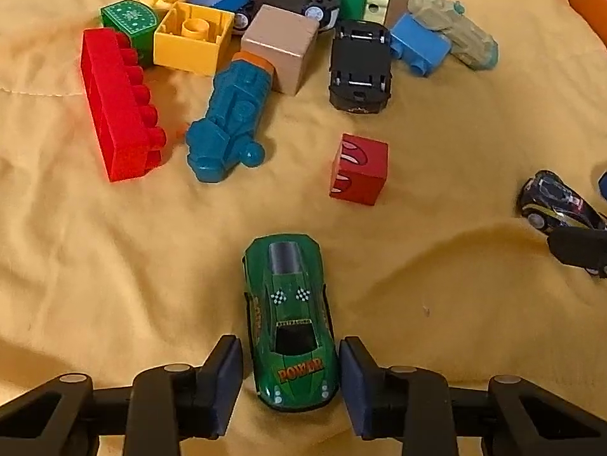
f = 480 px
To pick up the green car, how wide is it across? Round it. About 0.03 m, judging by the image.
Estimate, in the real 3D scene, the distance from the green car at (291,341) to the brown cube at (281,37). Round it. It comes to 0.13 m.
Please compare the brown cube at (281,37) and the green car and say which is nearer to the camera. The green car is closest.
